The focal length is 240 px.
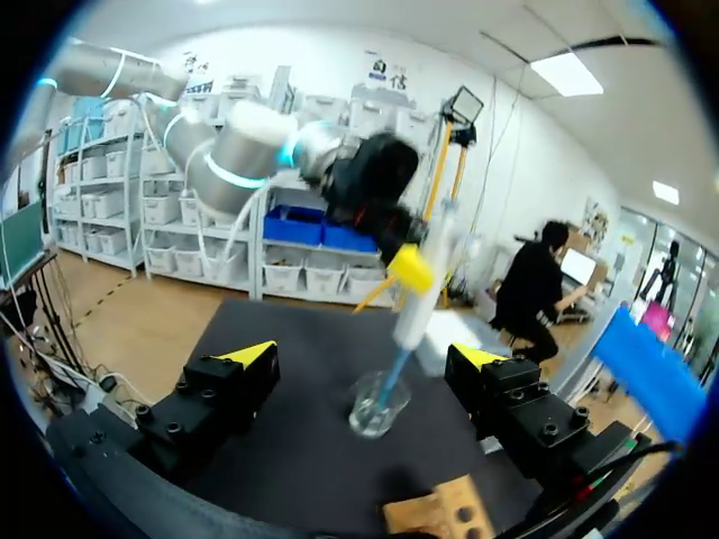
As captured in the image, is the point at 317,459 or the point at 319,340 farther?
the point at 319,340

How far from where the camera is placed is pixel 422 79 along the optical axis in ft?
5.683

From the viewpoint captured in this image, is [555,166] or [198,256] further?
[555,166]

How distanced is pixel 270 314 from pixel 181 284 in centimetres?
180.6

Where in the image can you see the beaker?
(376, 405)

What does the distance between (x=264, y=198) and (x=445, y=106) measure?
4.535 ft

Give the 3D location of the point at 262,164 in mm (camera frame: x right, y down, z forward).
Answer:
(-137, -132, 279)

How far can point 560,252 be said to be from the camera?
1.212 meters

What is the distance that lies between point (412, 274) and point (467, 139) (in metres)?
1.834

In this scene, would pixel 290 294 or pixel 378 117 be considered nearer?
pixel 378 117

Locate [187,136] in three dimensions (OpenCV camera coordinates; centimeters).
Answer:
(-29.9, -21.3, 27.3)

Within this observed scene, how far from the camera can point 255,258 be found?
165.3 cm

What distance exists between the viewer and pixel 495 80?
1.764 meters

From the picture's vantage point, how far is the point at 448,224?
185 mm

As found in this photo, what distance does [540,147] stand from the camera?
2.120 meters

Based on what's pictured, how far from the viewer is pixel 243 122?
0.764 ft

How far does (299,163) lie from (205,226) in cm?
171.0

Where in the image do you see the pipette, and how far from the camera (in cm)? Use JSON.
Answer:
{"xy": [415, 303], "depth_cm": 21.3}

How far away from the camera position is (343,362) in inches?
16.00
